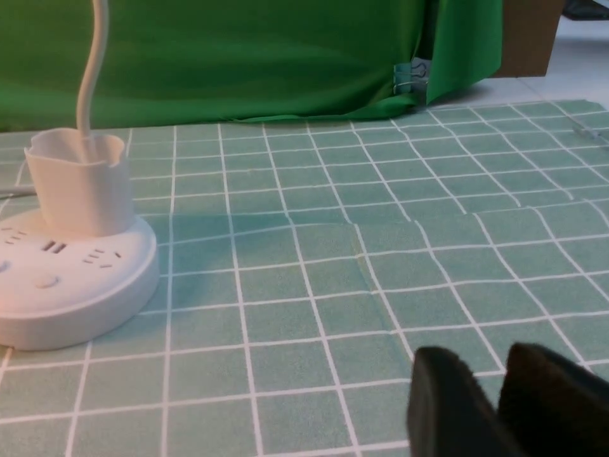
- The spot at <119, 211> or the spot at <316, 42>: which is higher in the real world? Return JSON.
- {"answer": "spot at <316, 42>"}
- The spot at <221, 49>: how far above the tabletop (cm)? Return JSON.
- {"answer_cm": 7.6}
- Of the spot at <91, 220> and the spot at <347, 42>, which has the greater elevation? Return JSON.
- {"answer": "spot at <347, 42>"}
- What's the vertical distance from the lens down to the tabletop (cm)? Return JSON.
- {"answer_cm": 25.3}
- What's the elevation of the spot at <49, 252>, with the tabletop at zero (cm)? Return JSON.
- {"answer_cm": 3.0}
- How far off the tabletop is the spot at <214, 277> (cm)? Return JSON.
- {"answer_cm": 0.0}
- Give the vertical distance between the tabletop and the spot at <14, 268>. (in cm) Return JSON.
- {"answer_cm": 3.1}
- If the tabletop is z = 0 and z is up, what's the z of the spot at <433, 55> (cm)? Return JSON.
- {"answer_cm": 5.6}
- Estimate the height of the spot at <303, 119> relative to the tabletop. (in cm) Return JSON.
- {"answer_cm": 0.0}
